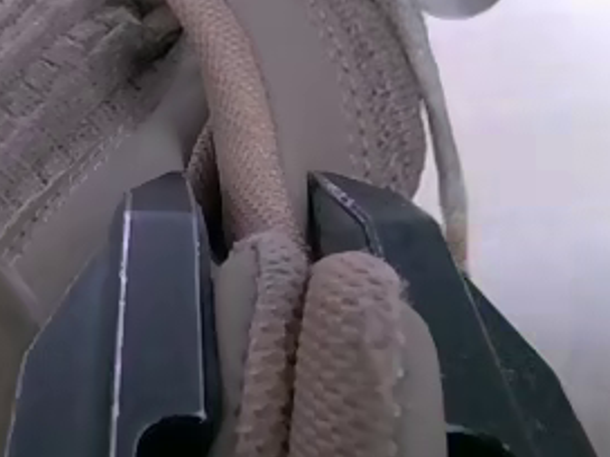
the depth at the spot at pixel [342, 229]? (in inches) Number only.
3.2
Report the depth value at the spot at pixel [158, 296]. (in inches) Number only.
2.7
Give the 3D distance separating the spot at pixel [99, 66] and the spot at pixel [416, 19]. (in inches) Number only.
1.9
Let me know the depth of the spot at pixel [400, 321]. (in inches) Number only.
2.6
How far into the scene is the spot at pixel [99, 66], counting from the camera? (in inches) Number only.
4.5
